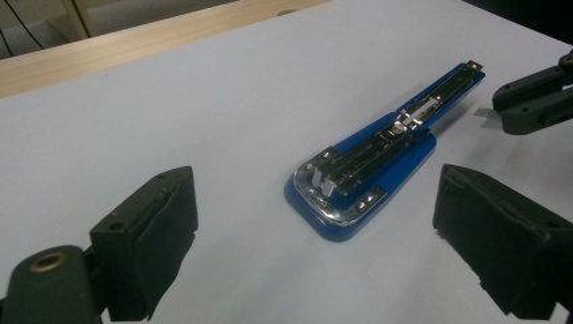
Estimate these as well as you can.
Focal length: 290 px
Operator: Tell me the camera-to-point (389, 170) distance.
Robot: 21.6 cm
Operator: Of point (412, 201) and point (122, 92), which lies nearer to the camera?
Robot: point (412, 201)
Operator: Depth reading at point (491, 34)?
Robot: 40.2 cm
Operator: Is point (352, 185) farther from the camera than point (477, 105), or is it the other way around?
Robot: point (477, 105)
